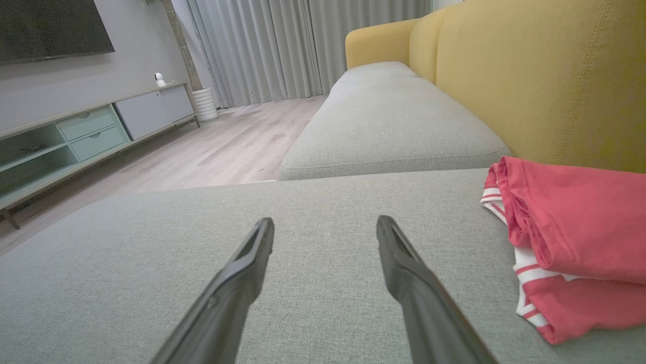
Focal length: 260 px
distance from camera to point (69, 52)? Tell me briefly.
From where the picture was taken, point (69, 52) is about 194 centimeters away.
distance from camera to point (408, 156)? Tell me briefly.
From where the picture was taken, point (408, 156) is about 57 centimeters away.
distance from camera to point (104, 296)? Tell me briefly.
From where the picture was taken, point (104, 296) is about 26 centimeters away.
distance from camera to point (88, 179)? Tell me briefly.
From where the picture was taken, point (88, 179) is about 196 centimeters away.
